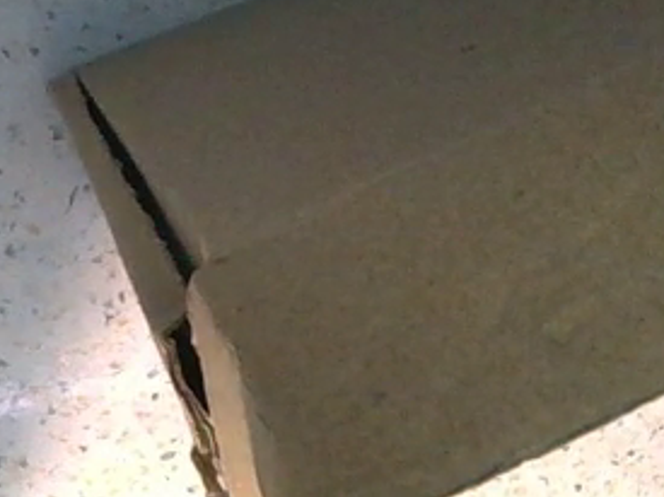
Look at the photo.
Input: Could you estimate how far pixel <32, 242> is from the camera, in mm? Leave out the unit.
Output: 237
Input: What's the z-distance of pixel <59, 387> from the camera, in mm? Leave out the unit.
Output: 253
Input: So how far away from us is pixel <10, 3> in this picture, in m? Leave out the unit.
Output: 0.217
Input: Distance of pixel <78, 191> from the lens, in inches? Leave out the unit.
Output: 9.3
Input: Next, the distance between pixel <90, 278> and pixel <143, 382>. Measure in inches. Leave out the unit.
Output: 1.4
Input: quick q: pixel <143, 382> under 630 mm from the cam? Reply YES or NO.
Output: YES
